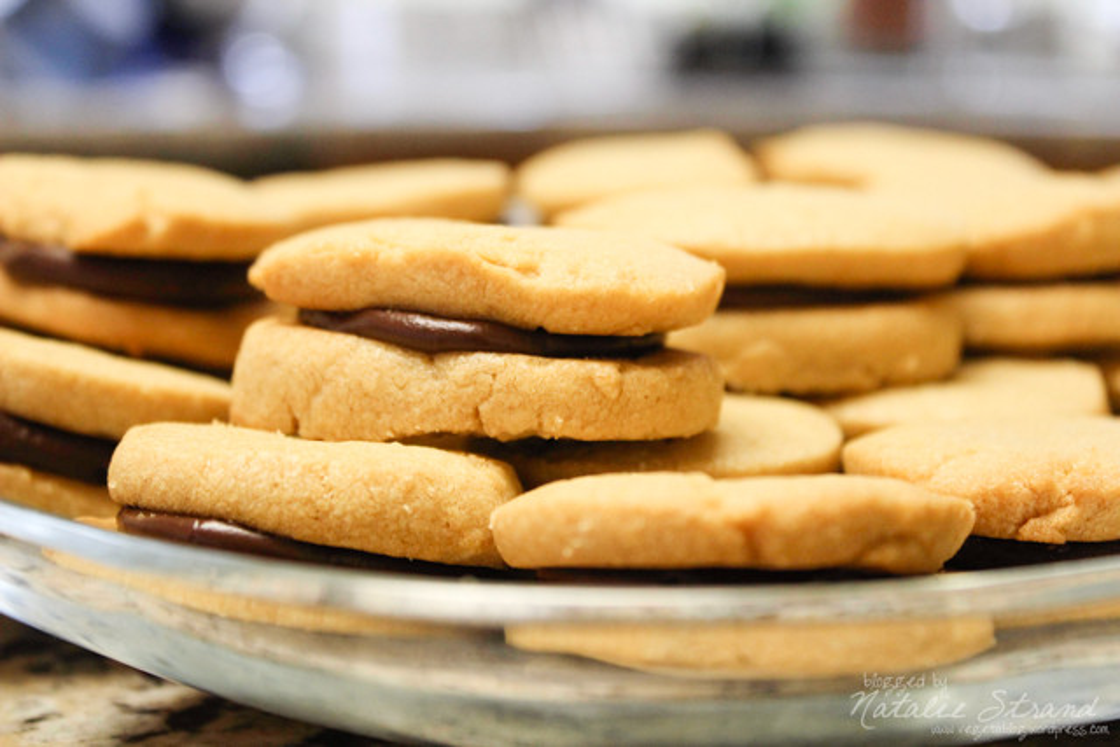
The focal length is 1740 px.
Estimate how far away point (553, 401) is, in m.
0.180
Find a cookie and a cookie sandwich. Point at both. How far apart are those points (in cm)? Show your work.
Cookie: pixel (462, 390), depth: about 18.1 cm
Cookie sandwich: pixel (476, 335), depth: about 18.2 cm
Gap across the image: about 0.6 cm
Depth gap = 18.2 - 18.1 = 0.1 cm
Straight-line distance = sqrt(gap across the image^2 + depth gap^2) = sqrt(0.6^2 + 0.1^2) = 0.6 cm
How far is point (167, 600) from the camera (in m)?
0.158
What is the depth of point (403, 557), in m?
0.173
